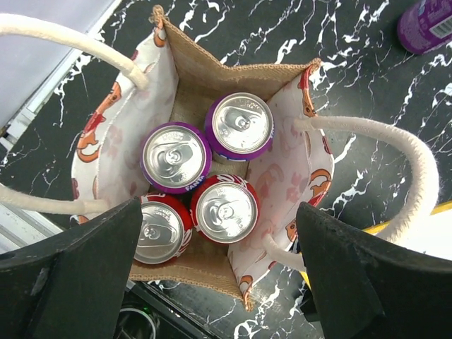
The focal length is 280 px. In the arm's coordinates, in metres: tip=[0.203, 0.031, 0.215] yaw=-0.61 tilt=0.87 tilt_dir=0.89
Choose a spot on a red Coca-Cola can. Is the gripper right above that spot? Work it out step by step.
Red Coca-Cola can: pixel (224, 201)
Going straight down, the gripper lands at: (211, 193)
Offset right in the picture ≈ 0.012 m
Offset up in the picture ≈ -0.008 m
Picture right, in the arm's axes = (cos(yaw), sin(yaw)) = (cos(-0.61), sin(-0.61)) = (0.820, -0.573)
Picture up, in the arm's axes = (-sin(yaw), cos(yaw)) = (0.573, 0.820)
Move = offset right × picture right + offset up × picture up = 0.012 × (0.820, -0.573) + (-0.008) × (0.573, 0.820) = (0.005, -0.013) m
New position = tip + move = (0.203, 0.031) + (0.005, -0.013) = (0.208, 0.018) m
Length of the move = √(0.005² + (-0.013)²) = 0.014 m
Lined up (within 0.02 m)? 0.014 < 0.02, so yes
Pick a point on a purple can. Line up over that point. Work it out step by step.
Purple can: pixel (176, 158)
Going straight down, the gripper lands at: (211, 193)
Offset right in the picture ≈ -0.029 m
Offset up in the picture ≈ 0.030 m
Picture right, in the arm's axes = (cos(yaw), sin(yaw)) = (cos(-0.61), sin(-0.61)) = (0.820, -0.573)
Picture up, in the arm's axes = (-sin(yaw), cos(yaw)) = (0.573, 0.820)
Move = offset right × picture right + offset up × picture up = -0.029 × (0.820, -0.573) + 0.030 × (0.573, 0.820) = (-0.007, 0.041) m
New position = tip + move = (0.203, 0.031) + (-0.007, 0.041) = (0.196, 0.072) m
Length of the move = √((-0.007)² + 0.041²) = 0.042 m
Lined up to begin with (within 0.02 m)? 0.042 ≥ 0.02, so no
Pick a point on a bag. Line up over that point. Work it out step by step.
Bag: pixel (171, 80)
Going straight down, the gripper lands at: (211, 193)
Offset right in the picture ≈ -0.039 m
Offset up in the picture ≈ 0.111 m
Picture right, in the arm's axes = (cos(yaw), sin(yaw)) = (cos(-0.61), sin(-0.61)) = (0.820, -0.573)
Picture up, in the arm's axes = (-sin(yaw), cos(yaw)) = (0.573, 0.820)
Move = offset right × picture right + offset up × picture up = -0.039 × (0.820, -0.573) + 0.111 × (0.573, 0.820) = (0.032, 0.113) m
New position = tip + move = (0.203, 0.031) + (0.032, 0.113) = (0.235, 0.144) m
Length of the move = √(0.032² + 0.113²) = 0.117 m
Lined up to begin with (within 0.02 m)? 0.117 ≥ 0.02, so no
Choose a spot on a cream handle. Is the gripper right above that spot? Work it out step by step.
Cream handle: pixel (422, 194)
Going straight down, the gripper lands at: (211, 193)
Offset right in the picture ≈ 0.080 m
Offset up in the picture ≈ 0.010 m
Picture right, in the arm's axes = (cos(yaw), sin(yaw)) = (cos(-0.61), sin(-0.61)) = (0.820, -0.573)
Picture up, in the arm's axes = (-sin(yaw), cos(yaw)) = (0.573, 0.820)
Move = offset right × picture right + offset up × picture up = 0.080 × (0.820, -0.573) + 0.010 × (0.573, 0.820) = (0.071, -0.038) m
New position = tip + move = (0.203, 0.031) + (0.071, -0.038) = (0.274, -0.007) m
Length of the move = √(0.071² + (-0.038)²) = 0.081 m
Lined up (within 0.02 m)? 0.081 ≥ 0.02, so no
